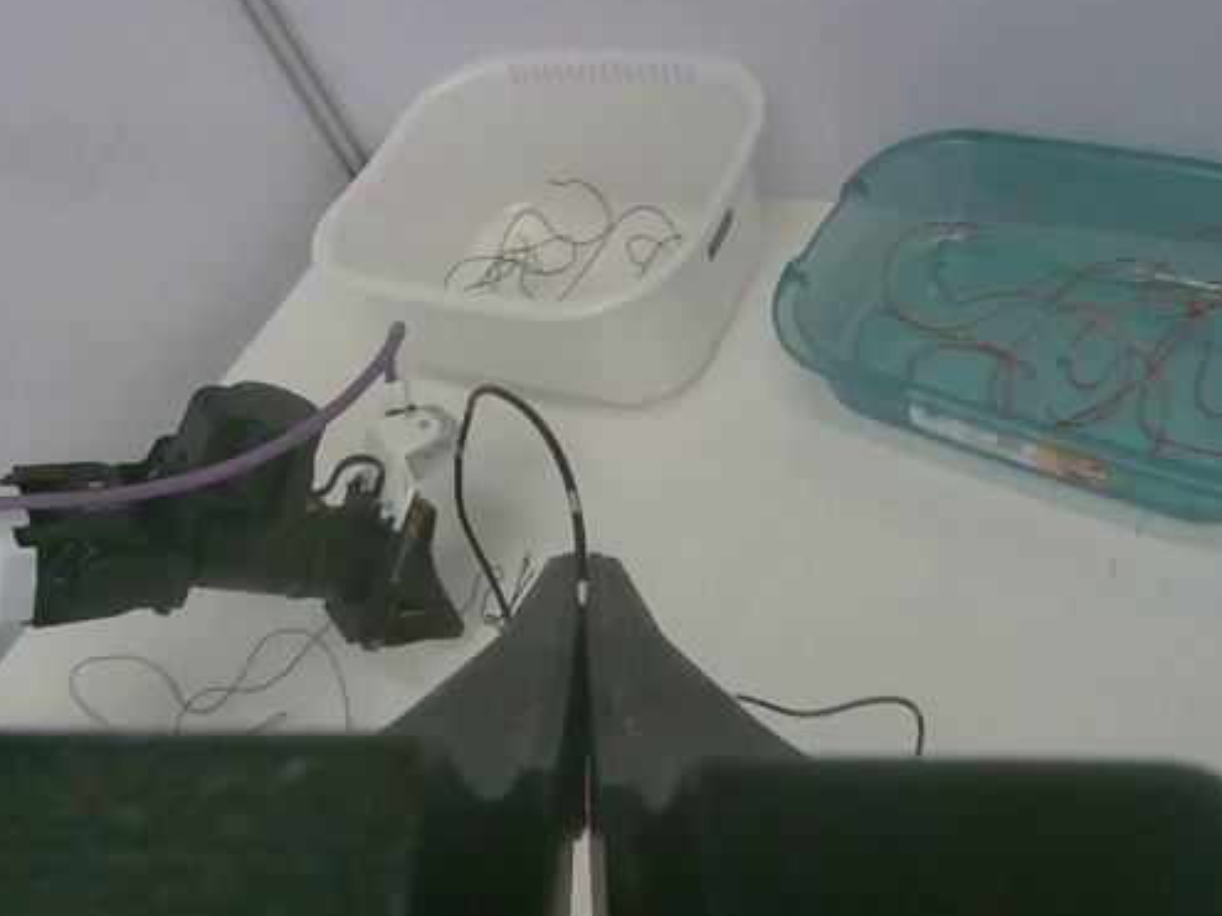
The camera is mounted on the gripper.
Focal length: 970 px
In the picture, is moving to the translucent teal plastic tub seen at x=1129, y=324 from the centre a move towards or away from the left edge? away from
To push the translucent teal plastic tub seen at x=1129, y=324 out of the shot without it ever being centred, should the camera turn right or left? left
